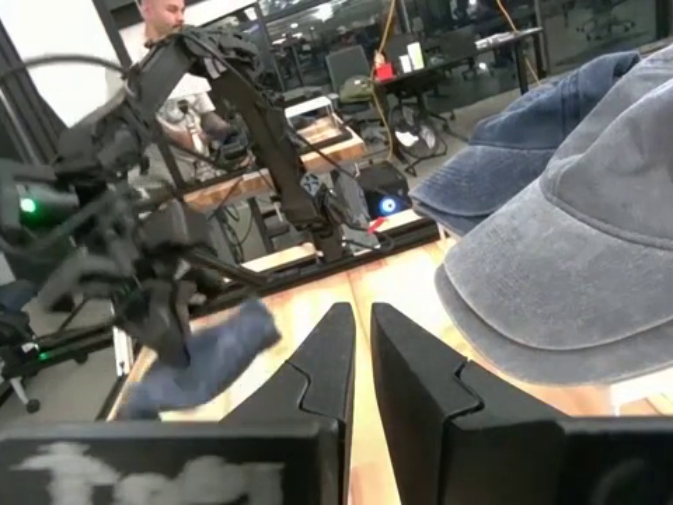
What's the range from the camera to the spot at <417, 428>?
about 74 millimetres

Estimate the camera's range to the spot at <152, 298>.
about 388 millimetres

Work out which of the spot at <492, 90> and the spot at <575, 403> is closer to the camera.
the spot at <575, 403>

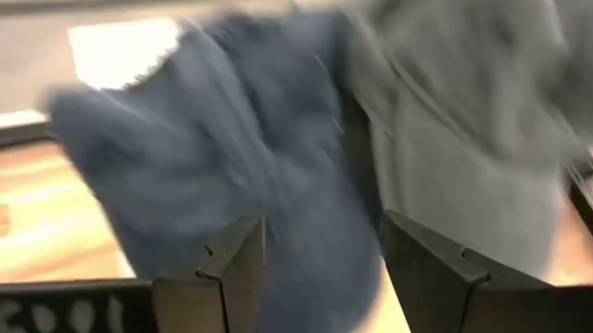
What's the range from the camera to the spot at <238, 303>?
about 70 millimetres

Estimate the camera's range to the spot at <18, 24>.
about 415 millimetres

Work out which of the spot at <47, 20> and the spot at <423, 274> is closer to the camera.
the spot at <423, 274>

